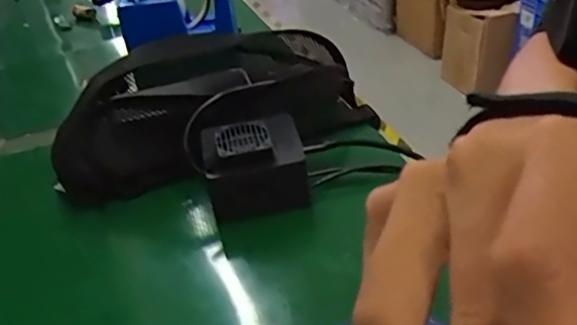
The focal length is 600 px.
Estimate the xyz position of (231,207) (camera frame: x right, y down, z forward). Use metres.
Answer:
(-0.043, 0.034, 0.458)

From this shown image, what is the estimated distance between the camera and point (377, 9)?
2.658 metres

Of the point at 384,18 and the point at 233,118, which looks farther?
the point at 384,18

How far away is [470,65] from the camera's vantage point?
6.958ft

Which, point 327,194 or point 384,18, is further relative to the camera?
point 384,18

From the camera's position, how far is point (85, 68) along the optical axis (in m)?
0.812

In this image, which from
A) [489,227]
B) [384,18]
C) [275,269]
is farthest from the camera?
[384,18]

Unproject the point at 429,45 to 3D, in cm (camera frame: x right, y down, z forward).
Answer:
(53.8, -44.5, 230.2)

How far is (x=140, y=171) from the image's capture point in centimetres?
49.9

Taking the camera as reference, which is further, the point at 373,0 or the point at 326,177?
the point at 373,0

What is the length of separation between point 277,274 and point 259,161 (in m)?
0.082

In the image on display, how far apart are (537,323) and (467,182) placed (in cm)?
4.8

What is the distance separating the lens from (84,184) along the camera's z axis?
0.513 m

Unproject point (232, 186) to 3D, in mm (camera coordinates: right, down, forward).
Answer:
(-41, 18, 446)

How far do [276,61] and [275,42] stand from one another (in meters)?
0.036

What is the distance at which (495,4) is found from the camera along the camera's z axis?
78.12 inches

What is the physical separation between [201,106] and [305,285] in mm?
156

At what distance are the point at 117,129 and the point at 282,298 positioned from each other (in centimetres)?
22.1

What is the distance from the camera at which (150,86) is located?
21.35 inches

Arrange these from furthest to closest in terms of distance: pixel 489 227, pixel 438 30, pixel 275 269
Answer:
pixel 438 30 → pixel 275 269 → pixel 489 227

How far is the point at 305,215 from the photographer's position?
0.485 m

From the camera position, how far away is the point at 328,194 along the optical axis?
0.489m

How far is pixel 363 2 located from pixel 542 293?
2.734 meters
